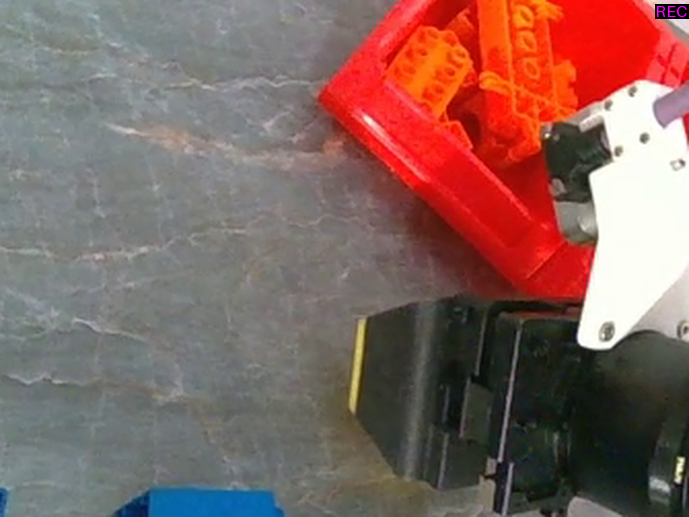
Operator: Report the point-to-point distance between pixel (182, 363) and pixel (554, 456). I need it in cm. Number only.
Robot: 13.0
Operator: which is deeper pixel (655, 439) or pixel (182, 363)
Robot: pixel (182, 363)
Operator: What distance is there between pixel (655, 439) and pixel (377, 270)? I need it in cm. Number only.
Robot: 16.5
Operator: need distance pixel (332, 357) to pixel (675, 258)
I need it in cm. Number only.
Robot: 13.7
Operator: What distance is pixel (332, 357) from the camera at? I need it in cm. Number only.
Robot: 31.7
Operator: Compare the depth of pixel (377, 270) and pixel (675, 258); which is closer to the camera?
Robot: pixel (675, 258)
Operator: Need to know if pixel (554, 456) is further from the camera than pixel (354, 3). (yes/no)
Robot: no
